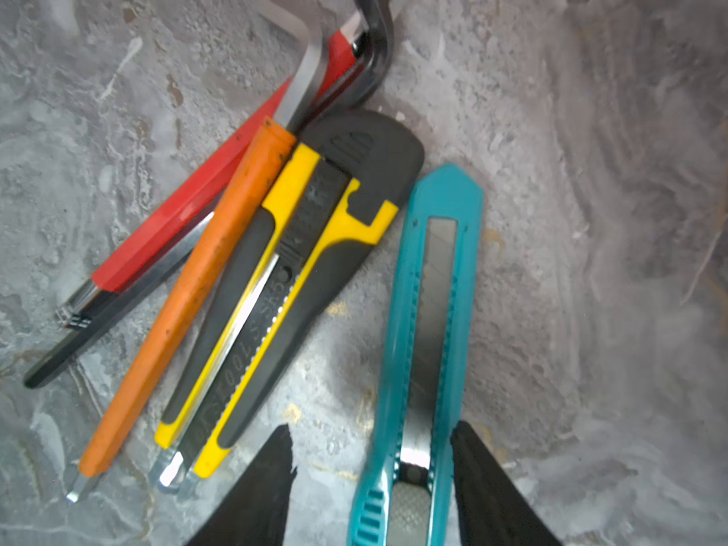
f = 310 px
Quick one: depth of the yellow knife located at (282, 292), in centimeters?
Roughly 10.4 centimeters from the viewpoint.
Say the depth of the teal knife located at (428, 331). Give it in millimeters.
It's 101 millimeters away.
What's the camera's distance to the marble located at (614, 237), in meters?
It's about 0.101 meters away.
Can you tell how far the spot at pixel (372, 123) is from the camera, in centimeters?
About 9.3 centimeters.
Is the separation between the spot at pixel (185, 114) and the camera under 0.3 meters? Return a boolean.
True
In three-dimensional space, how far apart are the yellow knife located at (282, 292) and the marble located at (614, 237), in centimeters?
Around 11.3 centimeters, point to point.
